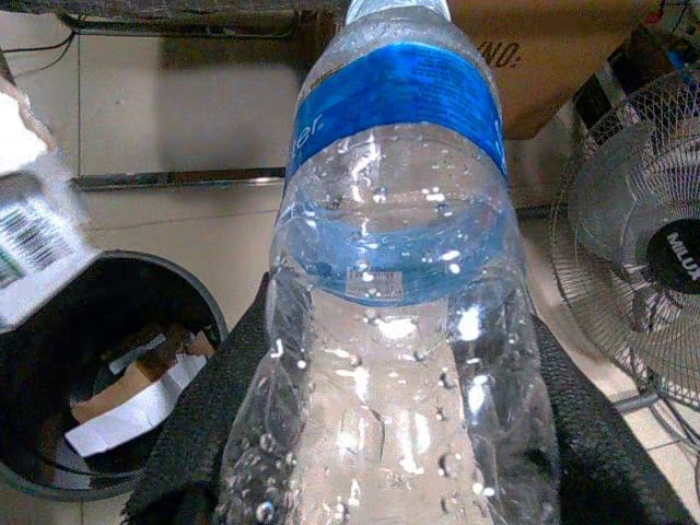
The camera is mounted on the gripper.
Q: Length of the straight line joining the spot at pixel (42,455) and the fan at pixel (667,259), in cm? No need to be exact. Digits only. Write "n/a" for anything that's not in the picture.
A: 83
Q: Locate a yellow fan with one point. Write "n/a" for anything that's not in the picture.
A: n/a
